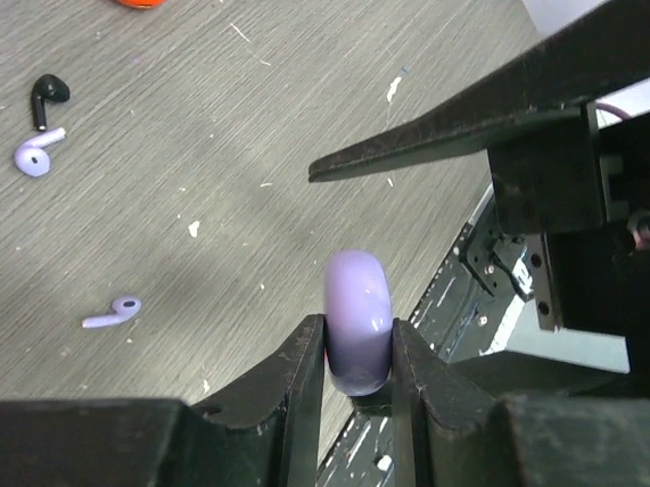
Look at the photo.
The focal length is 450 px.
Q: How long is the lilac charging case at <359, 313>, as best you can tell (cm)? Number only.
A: 4.6
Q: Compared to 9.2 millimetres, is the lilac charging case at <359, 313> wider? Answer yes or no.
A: yes
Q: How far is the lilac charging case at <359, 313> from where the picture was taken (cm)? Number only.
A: 12.9
